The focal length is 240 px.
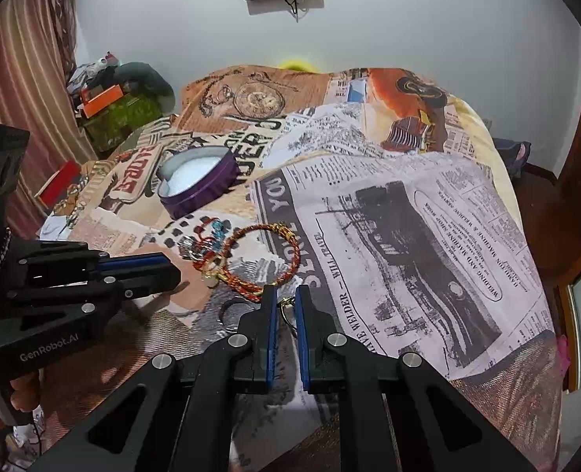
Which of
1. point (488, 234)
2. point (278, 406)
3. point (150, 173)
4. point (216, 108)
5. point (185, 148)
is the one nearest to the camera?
point (278, 406)

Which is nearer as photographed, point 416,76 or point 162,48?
point 416,76

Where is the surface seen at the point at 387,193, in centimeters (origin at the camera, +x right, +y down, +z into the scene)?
(9.1, -3.9, 21.3)

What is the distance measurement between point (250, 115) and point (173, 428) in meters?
0.588

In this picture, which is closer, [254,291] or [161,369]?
[161,369]

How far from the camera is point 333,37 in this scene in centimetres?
97.0

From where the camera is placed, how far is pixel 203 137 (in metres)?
0.413

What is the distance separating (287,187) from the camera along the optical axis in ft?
0.682

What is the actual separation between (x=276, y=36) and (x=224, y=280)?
56.49 inches

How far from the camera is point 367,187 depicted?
21.5 centimetres

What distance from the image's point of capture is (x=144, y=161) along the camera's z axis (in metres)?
0.337

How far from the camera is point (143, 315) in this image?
0.412 ft

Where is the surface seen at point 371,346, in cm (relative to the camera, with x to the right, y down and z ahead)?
(4.4, 5.9, 11.5)

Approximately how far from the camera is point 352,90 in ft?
1.945

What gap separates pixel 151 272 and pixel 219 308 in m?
0.047

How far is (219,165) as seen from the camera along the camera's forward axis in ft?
0.831

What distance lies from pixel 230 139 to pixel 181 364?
33.1 centimetres

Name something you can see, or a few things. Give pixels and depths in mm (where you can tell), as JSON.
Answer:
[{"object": "orange box", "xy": [103, 95], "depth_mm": 967}, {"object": "thin gold earring", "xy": [287, 308], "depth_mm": 131}, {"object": "bracelet", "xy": [265, 252]}, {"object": "printed newspaper-pattern cloth", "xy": [409, 214], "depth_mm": 203}]
